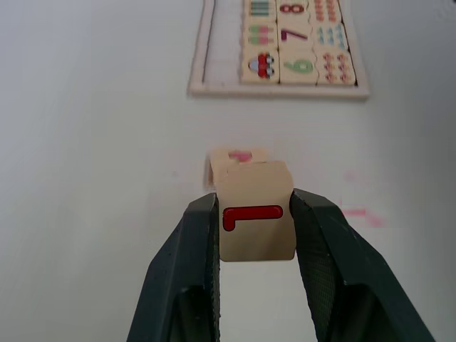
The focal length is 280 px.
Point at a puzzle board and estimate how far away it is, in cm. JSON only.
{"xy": [260, 48], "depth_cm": 21.9}
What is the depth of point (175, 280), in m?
0.06
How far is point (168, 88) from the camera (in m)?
0.21
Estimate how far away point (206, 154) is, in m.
0.18
